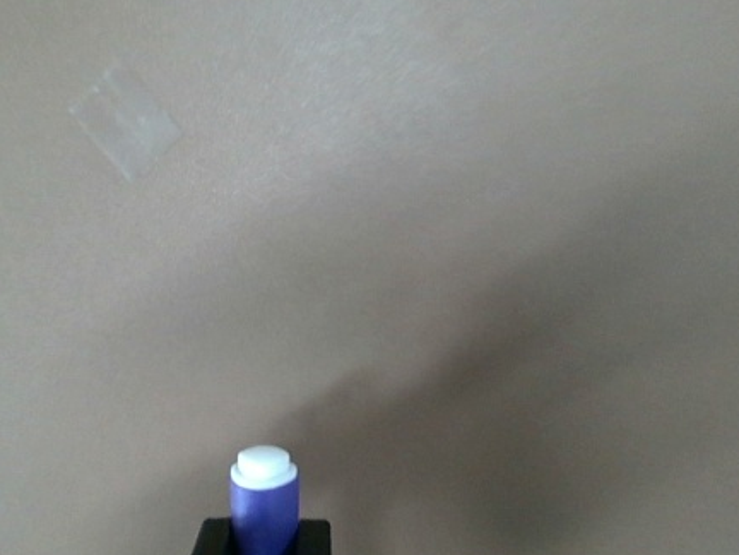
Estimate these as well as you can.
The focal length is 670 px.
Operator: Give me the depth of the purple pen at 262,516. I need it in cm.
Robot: 14.6cm.
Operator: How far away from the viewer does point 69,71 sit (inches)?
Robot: 7.9in.
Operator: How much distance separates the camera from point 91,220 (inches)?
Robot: 8.1in.
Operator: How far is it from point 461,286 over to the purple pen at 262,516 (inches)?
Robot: 3.9in.
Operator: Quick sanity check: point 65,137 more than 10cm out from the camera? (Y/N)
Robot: Y.
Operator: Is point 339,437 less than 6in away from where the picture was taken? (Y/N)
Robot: N.
